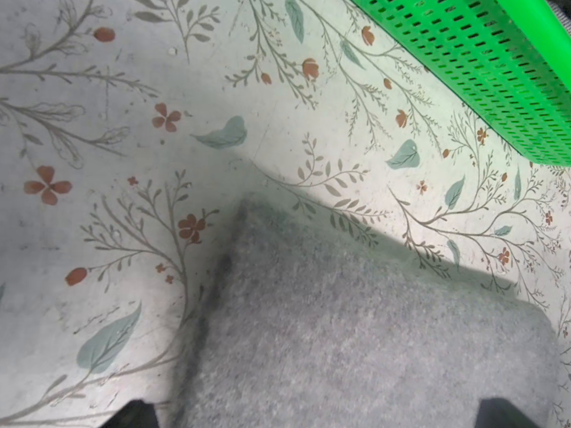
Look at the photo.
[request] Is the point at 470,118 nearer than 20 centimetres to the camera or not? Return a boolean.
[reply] False
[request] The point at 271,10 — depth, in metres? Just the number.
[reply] 0.189
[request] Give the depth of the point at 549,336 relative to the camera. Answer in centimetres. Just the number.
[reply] 28.4
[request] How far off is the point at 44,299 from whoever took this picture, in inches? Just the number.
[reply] 5.7
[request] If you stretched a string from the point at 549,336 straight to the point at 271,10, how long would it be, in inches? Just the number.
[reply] 13.2
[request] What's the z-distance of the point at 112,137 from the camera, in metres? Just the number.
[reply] 0.155
